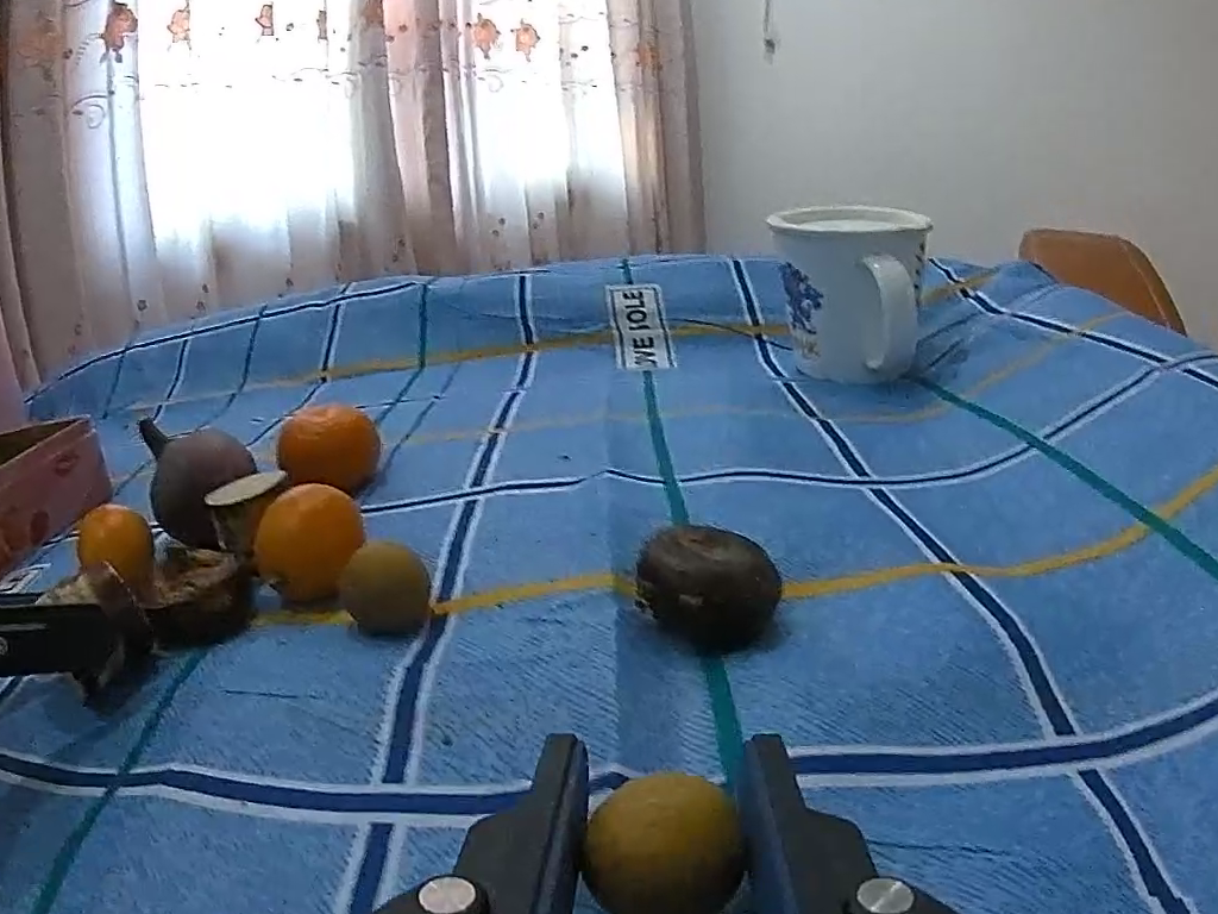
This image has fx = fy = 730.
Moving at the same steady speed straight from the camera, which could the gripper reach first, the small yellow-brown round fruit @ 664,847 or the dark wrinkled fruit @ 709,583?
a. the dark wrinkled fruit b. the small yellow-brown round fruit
b.
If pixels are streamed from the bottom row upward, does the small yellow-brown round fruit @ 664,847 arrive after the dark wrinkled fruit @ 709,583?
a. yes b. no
b.
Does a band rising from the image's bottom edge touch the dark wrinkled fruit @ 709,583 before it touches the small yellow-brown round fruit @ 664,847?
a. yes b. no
b.
